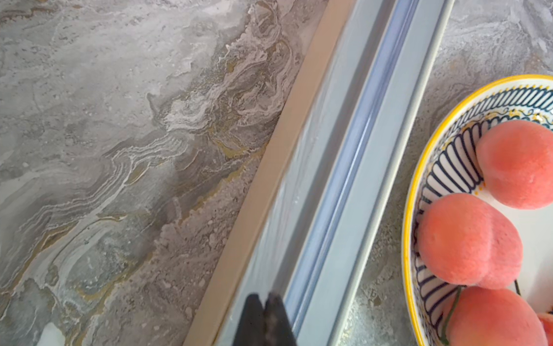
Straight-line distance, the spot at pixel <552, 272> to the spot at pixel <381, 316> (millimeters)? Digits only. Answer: 128
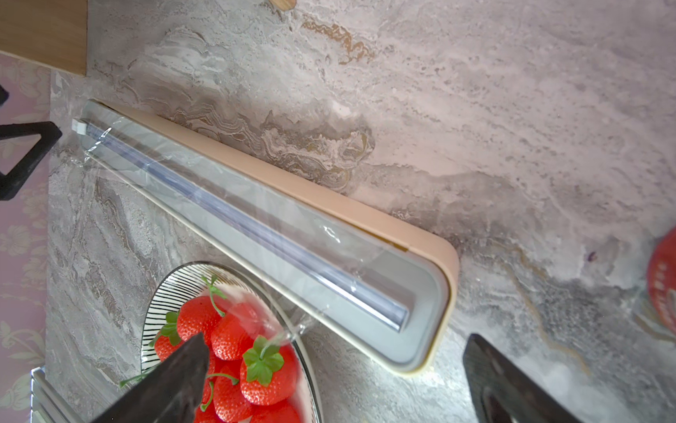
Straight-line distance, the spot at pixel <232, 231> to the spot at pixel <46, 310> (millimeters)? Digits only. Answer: 578
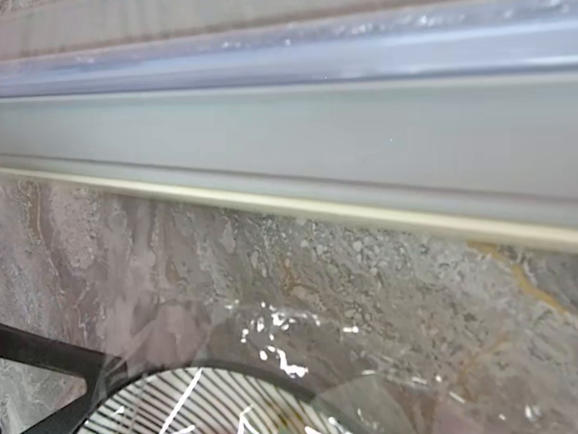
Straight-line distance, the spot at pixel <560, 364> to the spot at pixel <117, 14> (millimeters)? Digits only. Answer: 143
